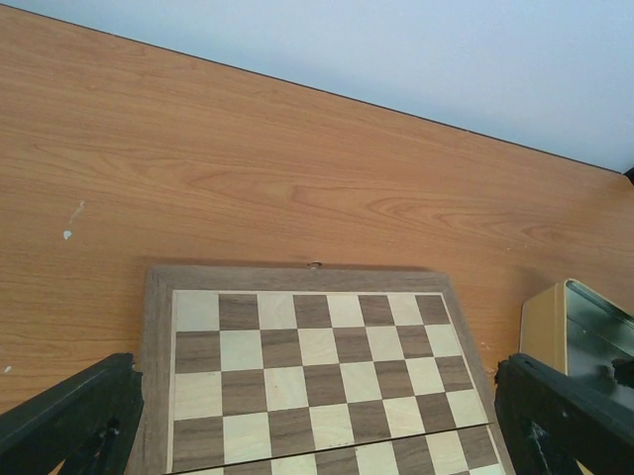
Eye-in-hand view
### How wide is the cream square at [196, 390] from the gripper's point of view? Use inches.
Something like 1.2 inches.

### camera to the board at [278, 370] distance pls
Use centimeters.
I'd say 28.5 centimeters.

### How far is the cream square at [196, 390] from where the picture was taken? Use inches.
Around 10.2 inches.

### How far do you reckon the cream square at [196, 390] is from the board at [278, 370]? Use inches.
I'd say 2.3 inches.

